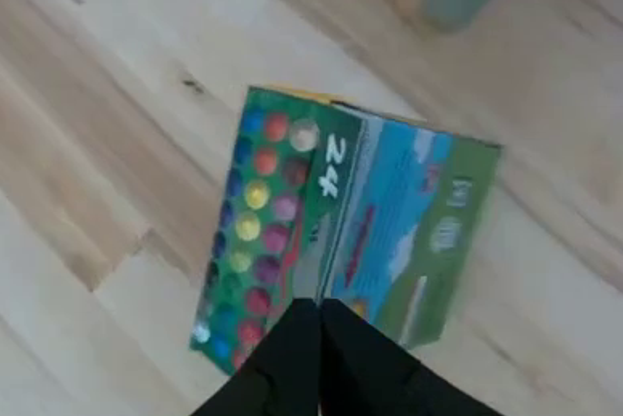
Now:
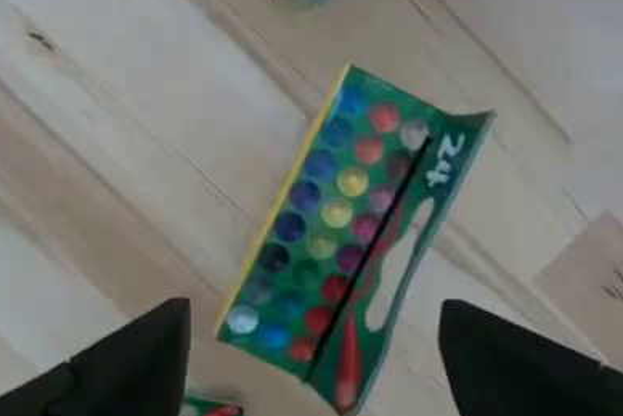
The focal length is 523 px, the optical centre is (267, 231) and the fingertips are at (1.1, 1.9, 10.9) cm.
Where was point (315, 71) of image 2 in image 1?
[457, 96]
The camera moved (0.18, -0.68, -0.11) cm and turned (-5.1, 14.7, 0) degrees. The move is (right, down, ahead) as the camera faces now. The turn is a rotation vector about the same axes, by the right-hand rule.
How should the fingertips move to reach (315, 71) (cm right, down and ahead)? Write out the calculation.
Match in image 1: (457, 96)
Lens distortion: small
With the camera's turn undone = (457, 96) rotated by (5.1, -14.7, 0) degrees = (318, 54)
Parallax in y = 54 − 71 = -17 px
Pixels from centre = 54 − 231 = -177 px
Depth = (focal length × move down − pixels from centre × move ahead) ÷ parallax = (523 × (-0.68) − (-177) × (-0.11)) ÷ (-17) = (-355.64 − 19.47) ÷ (-17) = -375.11 ÷ (-17) = 22.1 cm
Right of the camera = (x − centre x) × depth ÷ focal length = (315 − 267) × 22.1 ÷ 523 = 2.0 cm
Down from the camera = (y − centre y) × depth ÷ focal length = (71 − 231) × 22.1 ÷ 523 = -6.8 cm
From the fingertips = (right, down, depth) − fingertips = (2.0, -6.8, 22.1) − (1.1, 1.9, 10.9) = (0.9, -8.7, 11.2) cm
Is that point where the fingertips would close? no
